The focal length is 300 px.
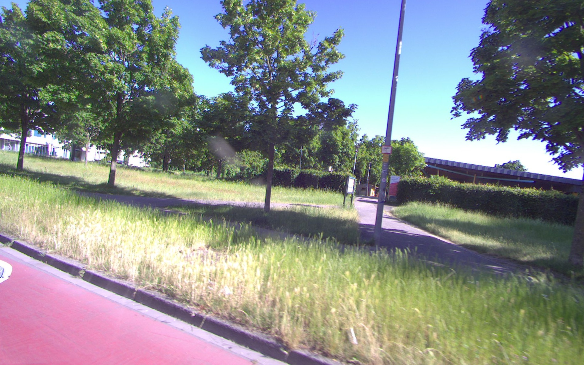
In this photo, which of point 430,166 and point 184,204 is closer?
point 184,204

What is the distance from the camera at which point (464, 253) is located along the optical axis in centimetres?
823

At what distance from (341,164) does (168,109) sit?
17.5m

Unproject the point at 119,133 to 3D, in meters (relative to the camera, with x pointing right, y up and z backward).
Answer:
(-8.03, 2.57, -13.88)

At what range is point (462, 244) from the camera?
391 inches

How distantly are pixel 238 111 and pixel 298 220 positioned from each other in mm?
3697

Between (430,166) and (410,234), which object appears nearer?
(410,234)

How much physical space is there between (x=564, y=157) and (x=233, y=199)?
12.7 meters

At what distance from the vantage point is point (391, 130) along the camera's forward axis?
7656 millimetres

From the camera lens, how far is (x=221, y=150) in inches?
333

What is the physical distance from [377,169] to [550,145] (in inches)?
1521

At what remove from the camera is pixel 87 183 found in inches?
633

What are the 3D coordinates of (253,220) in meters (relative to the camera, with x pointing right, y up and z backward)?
(-1.21, -0.87, -9.11)

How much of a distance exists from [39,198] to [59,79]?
9.01 meters

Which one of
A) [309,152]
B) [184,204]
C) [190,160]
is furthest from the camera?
[190,160]

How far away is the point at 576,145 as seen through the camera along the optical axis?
30.1ft

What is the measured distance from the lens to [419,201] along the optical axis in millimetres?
22689

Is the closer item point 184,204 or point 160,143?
point 184,204

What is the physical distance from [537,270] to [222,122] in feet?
29.7

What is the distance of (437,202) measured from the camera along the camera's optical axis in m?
22.2

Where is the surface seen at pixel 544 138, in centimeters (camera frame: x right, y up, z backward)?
(655, 131, -782)

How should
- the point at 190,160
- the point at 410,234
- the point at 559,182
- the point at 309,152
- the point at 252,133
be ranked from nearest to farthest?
the point at 252,133 < the point at 410,234 < the point at 559,182 < the point at 309,152 < the point at 190,160

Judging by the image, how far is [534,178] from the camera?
26189 mm
